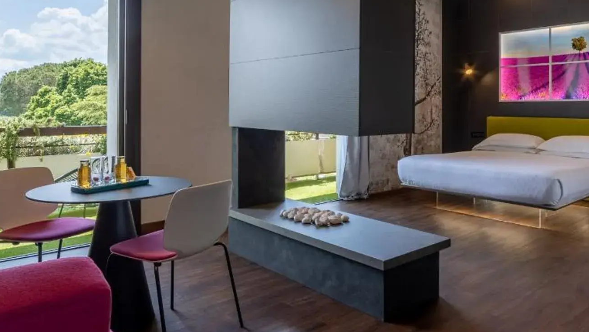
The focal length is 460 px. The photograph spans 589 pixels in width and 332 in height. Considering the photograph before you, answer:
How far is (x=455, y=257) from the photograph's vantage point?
352 cm

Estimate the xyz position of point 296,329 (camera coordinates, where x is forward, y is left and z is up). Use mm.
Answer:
(2536, -37, -818)

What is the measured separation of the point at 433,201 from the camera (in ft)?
18.3

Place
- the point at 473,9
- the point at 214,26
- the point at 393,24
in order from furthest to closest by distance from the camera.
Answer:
the point at 473,9 → the point at 214,26 → the point at 393,24

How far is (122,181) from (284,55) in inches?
49.5

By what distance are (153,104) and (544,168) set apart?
144 inches

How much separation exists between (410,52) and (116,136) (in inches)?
108

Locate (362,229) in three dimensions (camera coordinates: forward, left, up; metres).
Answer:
(2.98, -0.45, -0.39)

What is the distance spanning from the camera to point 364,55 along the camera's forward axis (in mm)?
2527

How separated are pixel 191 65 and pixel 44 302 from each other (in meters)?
3.85

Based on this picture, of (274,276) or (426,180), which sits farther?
(426,180)

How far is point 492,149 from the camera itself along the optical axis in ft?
18.7

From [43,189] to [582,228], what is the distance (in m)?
4.32

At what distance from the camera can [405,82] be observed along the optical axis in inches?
109

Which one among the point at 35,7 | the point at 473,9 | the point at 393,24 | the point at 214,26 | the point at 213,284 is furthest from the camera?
the point at 473,9

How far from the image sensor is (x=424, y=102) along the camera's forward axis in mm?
6456

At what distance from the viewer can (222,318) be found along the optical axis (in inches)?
107

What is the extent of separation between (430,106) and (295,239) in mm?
4218

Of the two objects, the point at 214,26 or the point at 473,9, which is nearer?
the point at 214,26

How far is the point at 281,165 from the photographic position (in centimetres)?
392

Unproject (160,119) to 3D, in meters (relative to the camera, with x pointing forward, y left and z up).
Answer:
(4.45, 1.18, 0.45)

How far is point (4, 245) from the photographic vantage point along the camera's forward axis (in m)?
4.23

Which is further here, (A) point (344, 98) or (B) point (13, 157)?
(B) point (13, 157)
